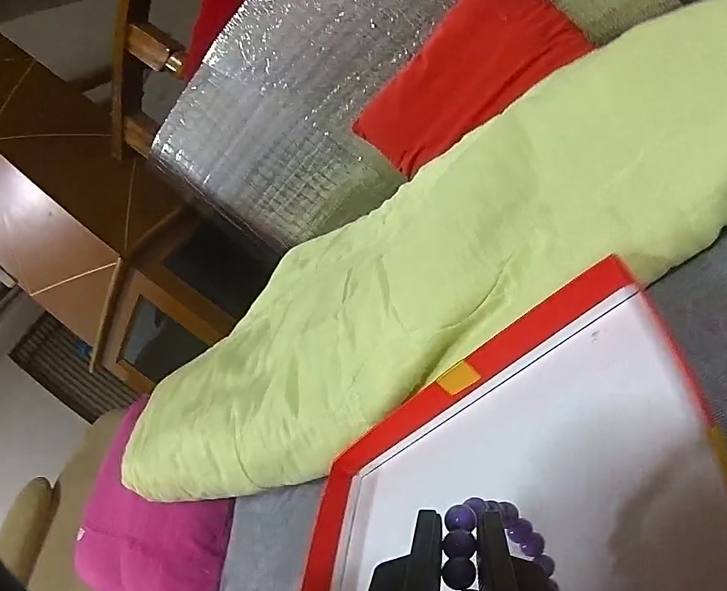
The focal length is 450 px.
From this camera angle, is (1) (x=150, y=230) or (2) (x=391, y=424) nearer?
(2) (x=391, y=424)

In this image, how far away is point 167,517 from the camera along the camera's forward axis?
0.513m

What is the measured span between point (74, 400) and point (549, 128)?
15.840ft

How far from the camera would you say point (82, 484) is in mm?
860

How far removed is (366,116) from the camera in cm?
79.2

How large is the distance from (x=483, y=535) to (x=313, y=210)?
922mm

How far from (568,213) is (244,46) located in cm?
78.5

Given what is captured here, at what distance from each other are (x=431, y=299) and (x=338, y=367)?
0.099 metres

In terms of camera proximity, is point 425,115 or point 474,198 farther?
point 425,115

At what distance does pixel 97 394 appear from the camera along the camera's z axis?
3985mm

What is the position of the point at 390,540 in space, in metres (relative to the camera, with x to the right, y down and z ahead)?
(0.013, 0.151, 0.250)

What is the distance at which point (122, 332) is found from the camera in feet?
3.251

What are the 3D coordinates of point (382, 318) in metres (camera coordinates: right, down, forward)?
(0.014, 0.017, 0.332)

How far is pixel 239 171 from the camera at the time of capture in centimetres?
94.4

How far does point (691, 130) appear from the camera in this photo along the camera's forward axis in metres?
0.188

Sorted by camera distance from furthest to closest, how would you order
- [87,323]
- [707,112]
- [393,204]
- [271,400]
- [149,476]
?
1. [87,323]
2. [393,204]
3. [149,476]
4. [271,400]
5. [707,112]

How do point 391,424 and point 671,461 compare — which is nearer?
point 671,461

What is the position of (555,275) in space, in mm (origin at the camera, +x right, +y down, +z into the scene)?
(111, -15, 247)

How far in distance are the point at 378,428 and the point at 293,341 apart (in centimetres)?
14.3

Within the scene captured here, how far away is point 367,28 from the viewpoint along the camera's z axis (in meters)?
0.720

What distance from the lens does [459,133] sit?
0.692 m

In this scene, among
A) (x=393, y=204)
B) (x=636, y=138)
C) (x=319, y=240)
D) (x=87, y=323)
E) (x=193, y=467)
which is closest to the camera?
(x=636, y=138)

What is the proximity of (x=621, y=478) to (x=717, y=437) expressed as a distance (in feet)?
0.164
